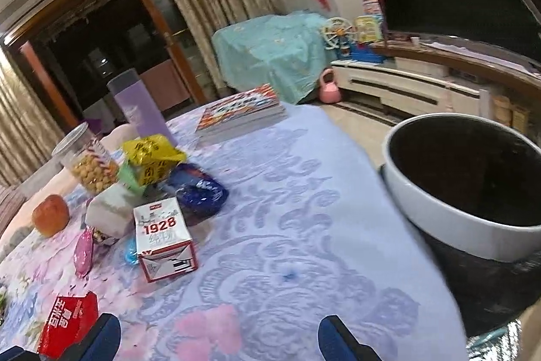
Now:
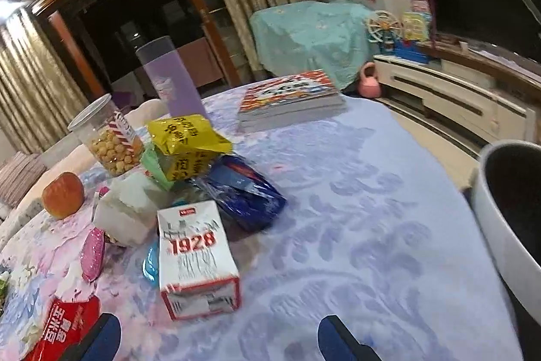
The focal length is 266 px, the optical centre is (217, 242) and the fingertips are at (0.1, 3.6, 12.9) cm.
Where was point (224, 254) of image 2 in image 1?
[182, 230]
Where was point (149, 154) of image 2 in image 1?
[124, 168]
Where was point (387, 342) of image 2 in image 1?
[304, 272]
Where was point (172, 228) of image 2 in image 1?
[145, 218]
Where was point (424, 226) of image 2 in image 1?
[334, 191]
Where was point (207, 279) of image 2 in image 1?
[170, 244]
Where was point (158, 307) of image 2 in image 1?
[138, 281]
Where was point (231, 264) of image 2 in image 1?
[186, 235]
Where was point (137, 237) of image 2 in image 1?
[119, 228]
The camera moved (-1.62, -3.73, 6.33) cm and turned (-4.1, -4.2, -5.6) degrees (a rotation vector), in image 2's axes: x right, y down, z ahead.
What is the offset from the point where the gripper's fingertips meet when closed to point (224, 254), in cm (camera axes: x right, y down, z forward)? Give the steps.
Same point in image 1: (182, 230)
Lens distortion: small
Without the rotation = (182, 230) rotated by (4.1, 4.2, 5.6) degrees = (204, 209)
Shift in y = 209 - 254 = -45 px
Pixels from centre = 209 - 242 = -33 px
Depth = (focal length × move down - pixels from centre × move ahead) / shift = (266 × (-3.73) - (-33) × 6.33) / (-45) = (-992.18 - (-208.89)) / (-45) = -783.29 / (-45) = 17.4 cm
Right of the camera = (x - centre x) × depth / focal length = (224 - 217) × 17.4 / 266 = 0.5 cm
Down from the camera = (y - centre y) × depth / focal length = (254 - 242) × 17.4 / 266 = 0.8 cm
From the fingertips = (right, down, depth) - fingertips = (0.5, 0.8, 17.4) - (0.1, 3.6, 12.9) = (0.4, -2.8, 4.5) cm
Is that point where the fingertips would close? no
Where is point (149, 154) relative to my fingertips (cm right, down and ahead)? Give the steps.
Same point in image 1: (124, 168)
Lens distortion: too large to triangulate
Estimated depth ≈ 24.3 cm
Right of the camera ≈ -6.6 cm
Down from the camera ≈ -8.6 cm
From the fingertips = (right, down, depth) - fingertips = (-6.6, -8.6, 24.3) - (0.1, 3.6, 12.9) = (-6.7, -12.2, 11.4) cm
Is that point where the fingertips would close? no
